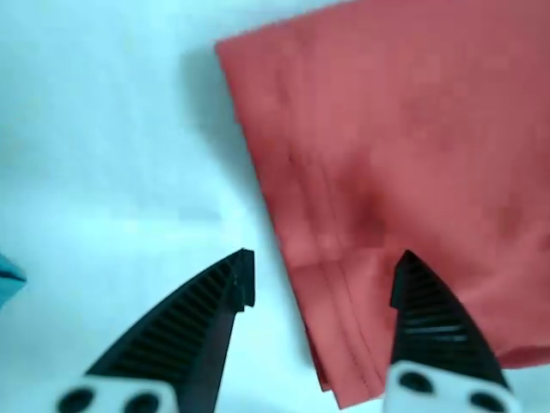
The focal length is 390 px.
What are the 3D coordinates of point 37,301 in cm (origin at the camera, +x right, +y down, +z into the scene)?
(-9.4, 3.7, 15.3)

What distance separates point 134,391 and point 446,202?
4.33 inches

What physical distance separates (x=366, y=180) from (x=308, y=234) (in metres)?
0.03

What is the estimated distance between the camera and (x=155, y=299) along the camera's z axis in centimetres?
15.4

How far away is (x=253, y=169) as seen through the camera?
126mm

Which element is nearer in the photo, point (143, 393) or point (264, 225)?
point (143, 393)

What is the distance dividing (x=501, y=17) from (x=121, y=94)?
0.354 ft

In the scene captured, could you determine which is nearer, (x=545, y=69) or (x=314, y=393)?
(x=545, y=69)

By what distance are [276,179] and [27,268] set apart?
0.10 metres

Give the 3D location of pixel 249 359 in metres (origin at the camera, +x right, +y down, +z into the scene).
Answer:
(-0.012, 0.068, 0.173)

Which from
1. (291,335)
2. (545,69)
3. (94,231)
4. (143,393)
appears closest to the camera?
(143,393)

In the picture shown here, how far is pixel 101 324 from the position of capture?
16.0 cm

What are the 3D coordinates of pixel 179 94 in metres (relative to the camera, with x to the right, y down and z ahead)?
(-0.028, -0.033, 0.113)

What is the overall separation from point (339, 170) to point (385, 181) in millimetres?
16

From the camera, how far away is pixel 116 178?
0.13 m

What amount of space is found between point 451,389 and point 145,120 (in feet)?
0.34

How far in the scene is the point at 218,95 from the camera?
0.372 feet

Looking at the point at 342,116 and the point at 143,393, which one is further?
the point at 342,116

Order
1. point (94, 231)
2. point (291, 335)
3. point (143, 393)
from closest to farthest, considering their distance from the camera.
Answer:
point (143, 393), point (94, 231), point (291, 335)

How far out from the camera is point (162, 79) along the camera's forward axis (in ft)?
0.36

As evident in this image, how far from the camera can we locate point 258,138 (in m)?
0.12

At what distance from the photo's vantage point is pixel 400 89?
11.5 cm

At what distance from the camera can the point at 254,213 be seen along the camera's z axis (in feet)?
0.44
